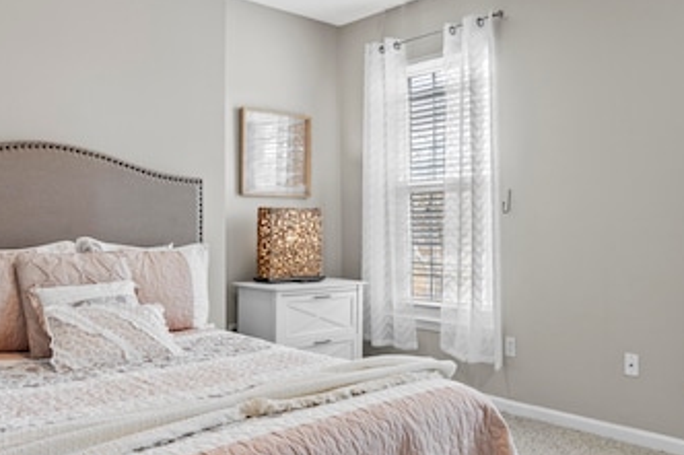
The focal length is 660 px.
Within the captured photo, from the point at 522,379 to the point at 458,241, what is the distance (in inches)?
34.4

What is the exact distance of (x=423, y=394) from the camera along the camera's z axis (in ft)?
6.12

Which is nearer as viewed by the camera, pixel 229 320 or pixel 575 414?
pixel 575 414

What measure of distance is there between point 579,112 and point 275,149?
6.48 ft

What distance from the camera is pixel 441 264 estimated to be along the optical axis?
4122 millimetres

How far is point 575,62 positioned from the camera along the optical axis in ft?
11.5

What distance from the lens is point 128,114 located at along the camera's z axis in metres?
3.41

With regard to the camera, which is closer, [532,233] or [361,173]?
[532,233]

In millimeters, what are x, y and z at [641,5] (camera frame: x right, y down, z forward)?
(1482, -1098, 3234)

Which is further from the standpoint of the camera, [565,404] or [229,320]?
[229,320]

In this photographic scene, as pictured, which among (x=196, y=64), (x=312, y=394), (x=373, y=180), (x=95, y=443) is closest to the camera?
(x=95, y=443)

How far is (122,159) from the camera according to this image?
3.38m

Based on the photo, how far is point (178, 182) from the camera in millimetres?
3535

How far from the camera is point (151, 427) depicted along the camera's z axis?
5.08ft

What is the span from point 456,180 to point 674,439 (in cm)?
180

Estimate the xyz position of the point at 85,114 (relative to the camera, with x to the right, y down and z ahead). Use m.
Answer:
(-1.26, -0.55, 3.26)

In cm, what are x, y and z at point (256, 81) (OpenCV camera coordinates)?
(-57, -97, 440)

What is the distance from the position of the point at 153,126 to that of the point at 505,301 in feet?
7.22

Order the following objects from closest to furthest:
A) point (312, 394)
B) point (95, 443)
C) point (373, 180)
point (95, 443) → point (312, 394) → point (373, 180)

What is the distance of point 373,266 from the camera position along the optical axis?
446 cm

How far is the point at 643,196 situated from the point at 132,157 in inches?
102

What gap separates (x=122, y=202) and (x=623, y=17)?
106 inches

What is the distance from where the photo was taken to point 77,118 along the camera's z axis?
10.6ft
